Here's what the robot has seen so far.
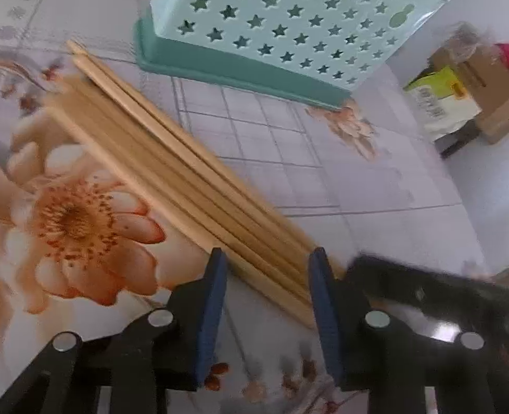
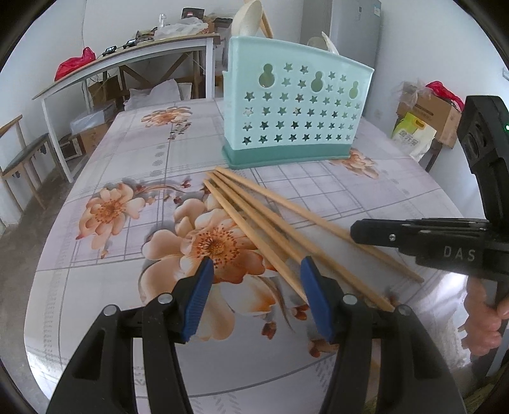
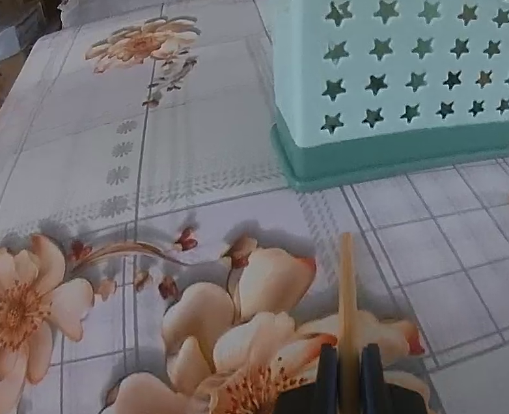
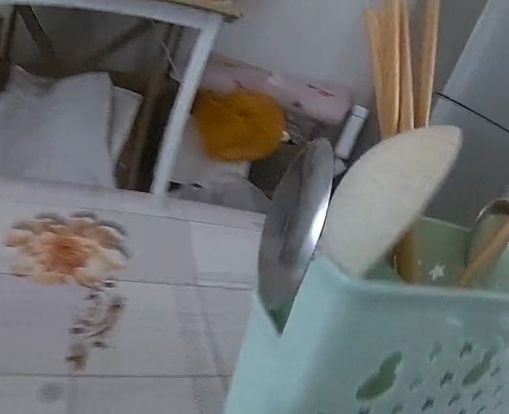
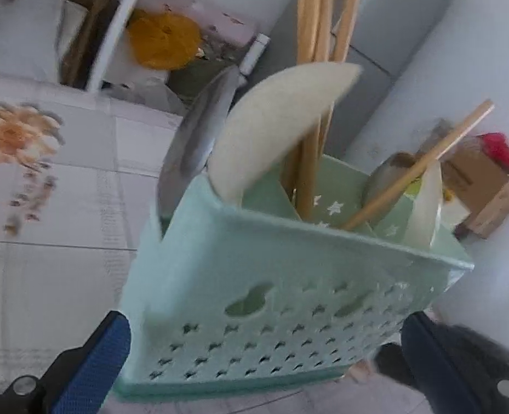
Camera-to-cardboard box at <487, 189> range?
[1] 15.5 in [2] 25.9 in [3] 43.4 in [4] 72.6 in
[3]
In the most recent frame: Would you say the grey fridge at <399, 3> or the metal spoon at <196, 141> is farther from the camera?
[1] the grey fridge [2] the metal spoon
[1]
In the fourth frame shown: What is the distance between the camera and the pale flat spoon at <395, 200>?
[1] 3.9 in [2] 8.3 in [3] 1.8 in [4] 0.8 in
[1]
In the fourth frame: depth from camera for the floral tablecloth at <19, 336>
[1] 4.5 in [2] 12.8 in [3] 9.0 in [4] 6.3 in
[3]
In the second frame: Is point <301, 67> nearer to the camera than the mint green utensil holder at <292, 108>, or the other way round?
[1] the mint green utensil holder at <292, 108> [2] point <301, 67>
[2]
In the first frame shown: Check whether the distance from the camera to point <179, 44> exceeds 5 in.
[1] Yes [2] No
[1]
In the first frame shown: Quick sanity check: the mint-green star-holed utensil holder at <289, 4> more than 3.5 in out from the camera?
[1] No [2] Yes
[2]
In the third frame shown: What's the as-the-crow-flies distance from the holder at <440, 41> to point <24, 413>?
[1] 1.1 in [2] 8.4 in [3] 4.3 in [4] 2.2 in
[2]
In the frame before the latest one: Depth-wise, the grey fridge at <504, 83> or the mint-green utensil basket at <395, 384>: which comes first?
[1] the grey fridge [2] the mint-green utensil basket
[2]
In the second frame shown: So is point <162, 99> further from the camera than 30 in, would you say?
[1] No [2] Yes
[2]
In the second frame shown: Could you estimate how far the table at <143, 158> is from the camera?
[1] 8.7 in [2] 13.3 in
[1]
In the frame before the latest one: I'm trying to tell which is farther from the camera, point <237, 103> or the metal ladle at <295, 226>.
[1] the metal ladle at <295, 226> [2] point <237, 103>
[2]
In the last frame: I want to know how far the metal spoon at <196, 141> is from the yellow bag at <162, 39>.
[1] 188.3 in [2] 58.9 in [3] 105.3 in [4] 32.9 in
[2]
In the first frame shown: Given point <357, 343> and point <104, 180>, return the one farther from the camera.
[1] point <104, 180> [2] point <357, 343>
[1]
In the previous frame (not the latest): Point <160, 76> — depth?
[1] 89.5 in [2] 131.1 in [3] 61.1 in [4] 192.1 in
[3]
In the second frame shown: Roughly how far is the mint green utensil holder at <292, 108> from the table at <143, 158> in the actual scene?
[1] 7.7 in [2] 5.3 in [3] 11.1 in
[1]
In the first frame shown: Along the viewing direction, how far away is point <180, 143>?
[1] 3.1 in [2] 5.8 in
[2]
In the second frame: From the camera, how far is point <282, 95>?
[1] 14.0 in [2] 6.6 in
[2]
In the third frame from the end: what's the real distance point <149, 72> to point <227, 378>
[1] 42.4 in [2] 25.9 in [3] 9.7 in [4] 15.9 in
[3]
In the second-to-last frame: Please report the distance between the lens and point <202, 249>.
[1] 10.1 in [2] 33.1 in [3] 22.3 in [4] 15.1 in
[4]
